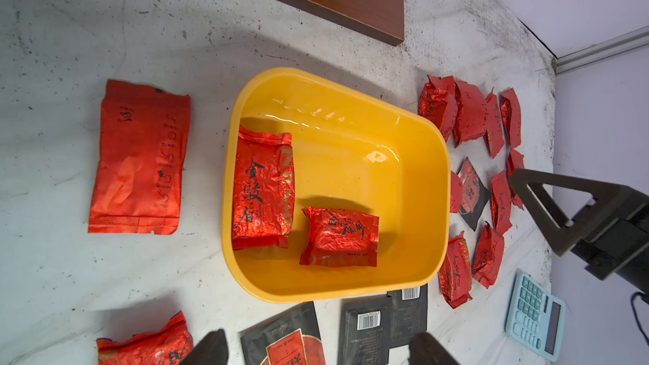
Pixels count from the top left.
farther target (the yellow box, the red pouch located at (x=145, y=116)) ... yellow box
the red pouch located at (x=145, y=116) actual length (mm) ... 103
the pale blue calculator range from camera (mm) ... 522
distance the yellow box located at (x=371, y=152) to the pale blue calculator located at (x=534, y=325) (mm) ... 508
